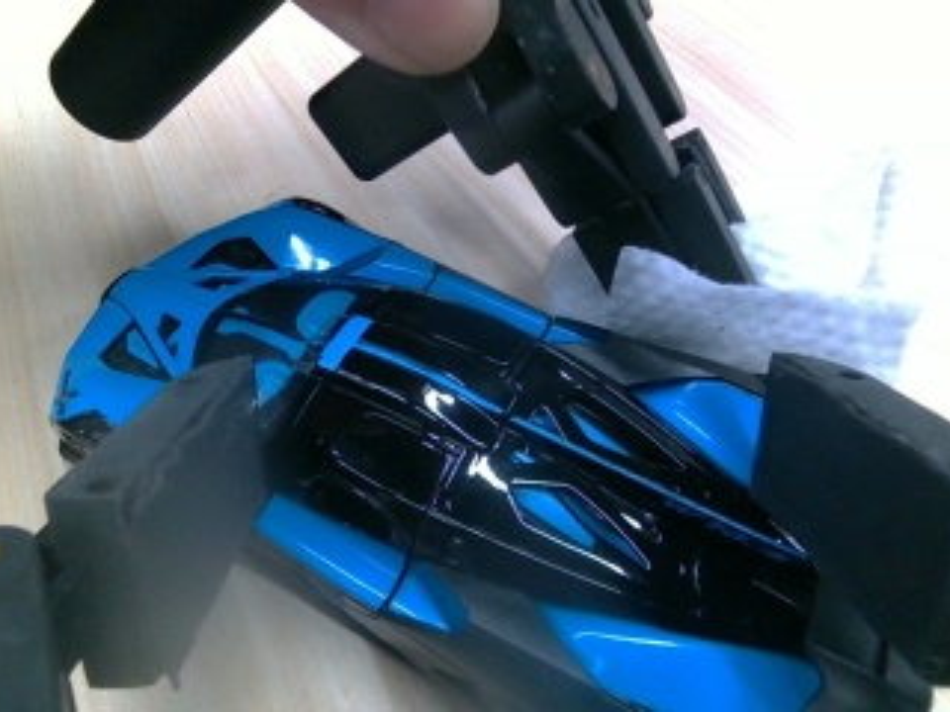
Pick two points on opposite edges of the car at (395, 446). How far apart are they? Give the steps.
Physical span ≈ 13.6 cm
Endpoints: (88, 325), (812, 611)
Apparent span = √((812 − 88)² + (611 − 325)²) = 778 px
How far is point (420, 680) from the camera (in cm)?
10.7
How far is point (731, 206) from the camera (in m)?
0.122
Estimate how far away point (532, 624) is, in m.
0.087
